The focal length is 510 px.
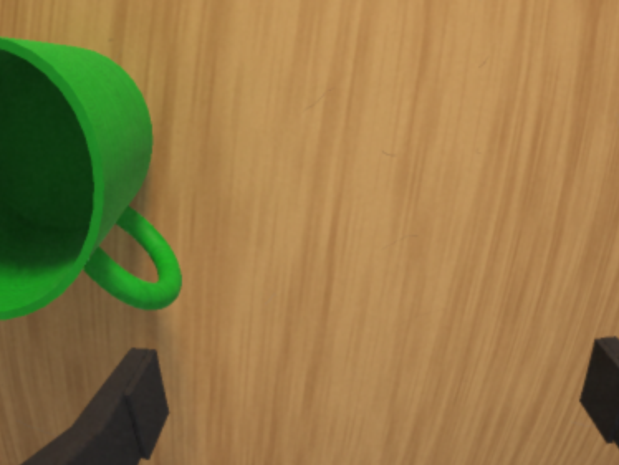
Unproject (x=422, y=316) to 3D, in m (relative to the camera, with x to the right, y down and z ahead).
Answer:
(0.064, 0.047, 0.279)

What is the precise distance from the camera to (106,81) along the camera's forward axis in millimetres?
171

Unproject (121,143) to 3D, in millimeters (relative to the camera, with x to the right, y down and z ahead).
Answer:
(-63, -30, 163)

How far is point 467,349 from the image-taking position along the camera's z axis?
0.956 feet

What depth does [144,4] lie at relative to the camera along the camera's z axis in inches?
8.24

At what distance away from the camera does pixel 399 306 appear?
27.5 centimetres

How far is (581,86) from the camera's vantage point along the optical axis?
251 millimetres

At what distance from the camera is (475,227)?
0.267 metres

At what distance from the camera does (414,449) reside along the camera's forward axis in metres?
0.311

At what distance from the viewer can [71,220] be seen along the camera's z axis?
230mm

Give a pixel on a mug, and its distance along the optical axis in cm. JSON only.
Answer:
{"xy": [12, 176], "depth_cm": 21.9}
